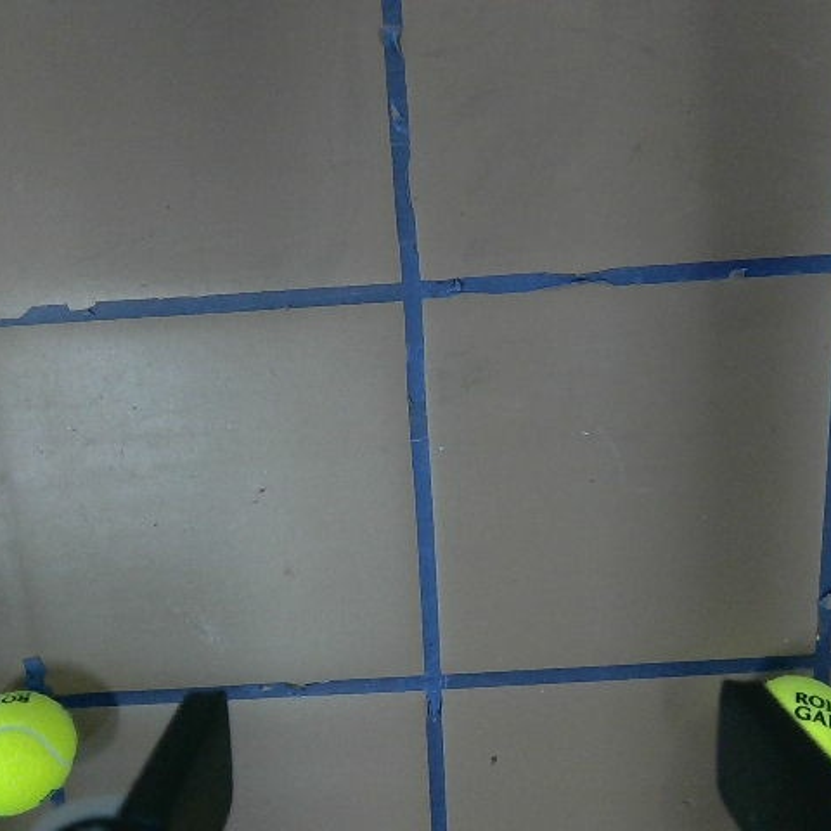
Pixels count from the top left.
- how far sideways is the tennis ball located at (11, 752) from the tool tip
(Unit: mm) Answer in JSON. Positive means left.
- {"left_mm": 232}
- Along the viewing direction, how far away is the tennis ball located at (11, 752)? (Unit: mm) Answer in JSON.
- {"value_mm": 439}
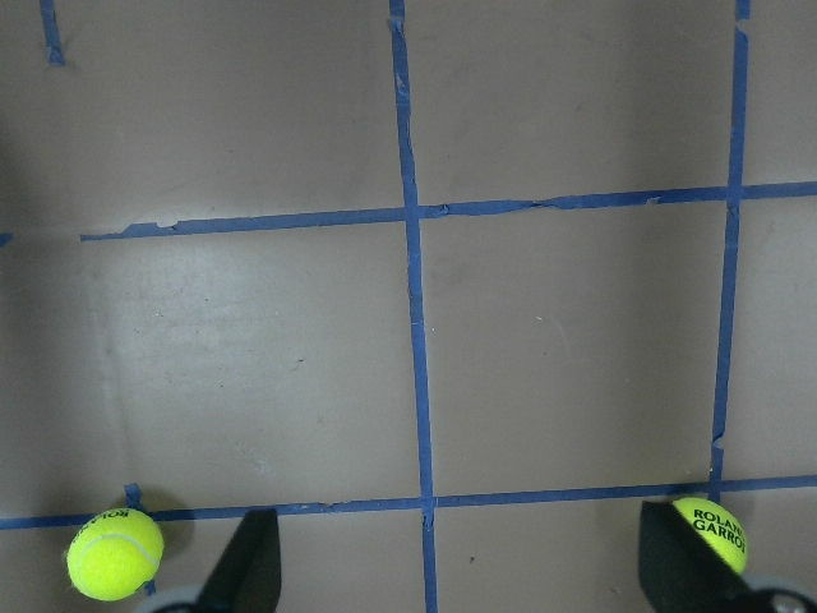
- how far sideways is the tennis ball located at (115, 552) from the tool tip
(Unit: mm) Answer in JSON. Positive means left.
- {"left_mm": 234}
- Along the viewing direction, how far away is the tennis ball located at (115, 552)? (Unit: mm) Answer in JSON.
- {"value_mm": 438}
